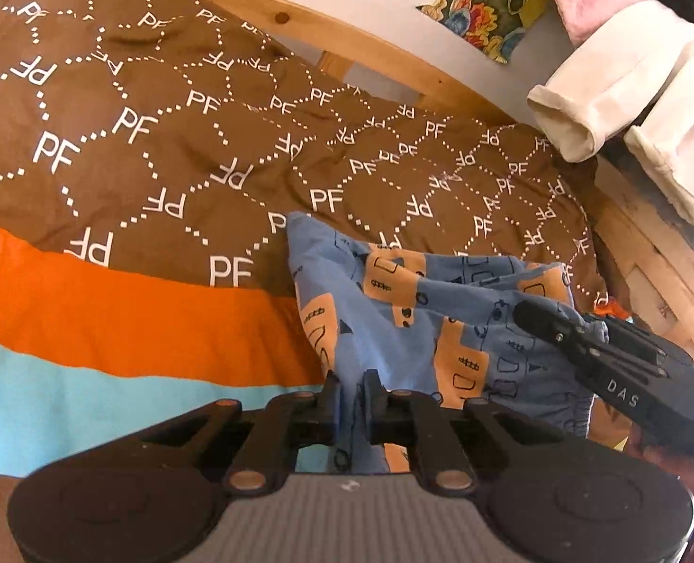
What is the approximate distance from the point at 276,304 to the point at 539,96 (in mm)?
510

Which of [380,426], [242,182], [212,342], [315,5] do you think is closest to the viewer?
[380,426]

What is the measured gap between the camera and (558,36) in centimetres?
54.6

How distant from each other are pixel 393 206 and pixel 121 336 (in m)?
0.278

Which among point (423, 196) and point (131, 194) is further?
point (423, 196)

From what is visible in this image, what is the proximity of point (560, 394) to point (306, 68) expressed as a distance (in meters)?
0.489

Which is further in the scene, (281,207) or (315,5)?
(315,5)

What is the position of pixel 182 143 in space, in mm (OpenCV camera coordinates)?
(-135, -114, 251)

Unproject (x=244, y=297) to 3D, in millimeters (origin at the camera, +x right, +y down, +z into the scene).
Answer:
(-72, 11, 239)

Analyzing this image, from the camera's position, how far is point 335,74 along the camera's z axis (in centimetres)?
49.0

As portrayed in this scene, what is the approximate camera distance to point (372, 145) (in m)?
0.450

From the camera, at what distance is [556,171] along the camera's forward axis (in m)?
0.492

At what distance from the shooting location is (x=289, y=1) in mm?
389

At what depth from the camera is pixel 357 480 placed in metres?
0.059

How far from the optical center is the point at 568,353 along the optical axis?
18.3 cm

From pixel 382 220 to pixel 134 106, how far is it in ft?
0.829

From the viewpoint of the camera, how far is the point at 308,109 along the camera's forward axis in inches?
16.54

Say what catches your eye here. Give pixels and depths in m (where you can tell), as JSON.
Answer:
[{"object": "bedspread", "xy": [157, 163], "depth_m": 0.237}, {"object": "blue pants", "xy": [422, 323]}]
